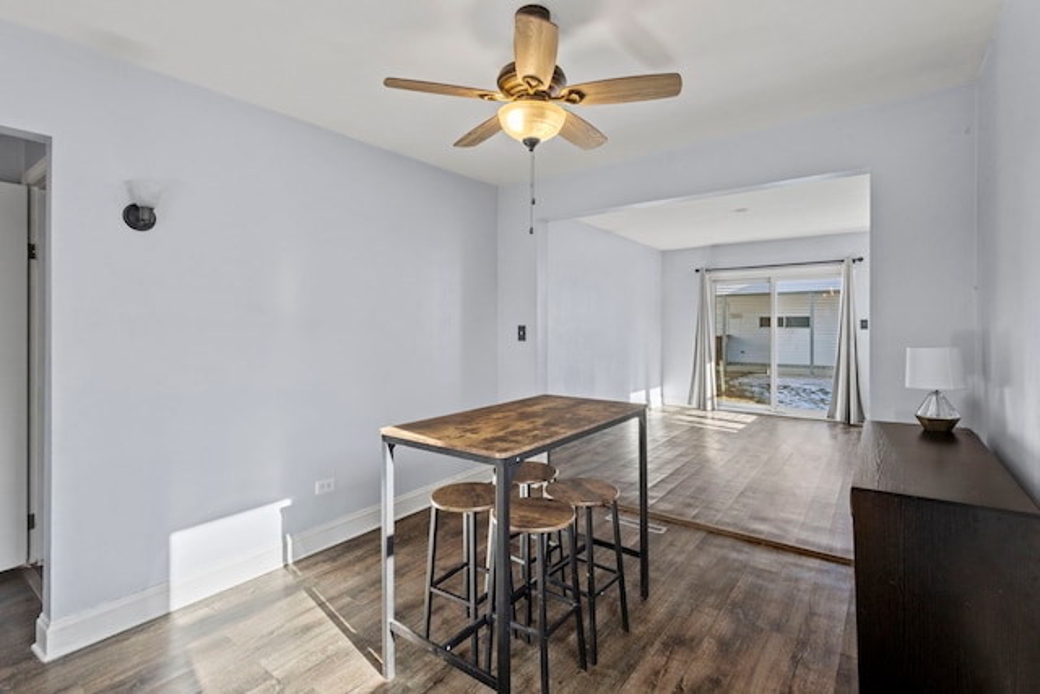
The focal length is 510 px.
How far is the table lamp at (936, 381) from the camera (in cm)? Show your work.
Edges: (933, 347), (933, 433)
Physical size ≈ 38.6 cm
Apparent size = 433 − 347 = 86 px
Distance from the camera = focal length × physical size / apparent size = 510 × 38.6 / 86 = 228.9 cm
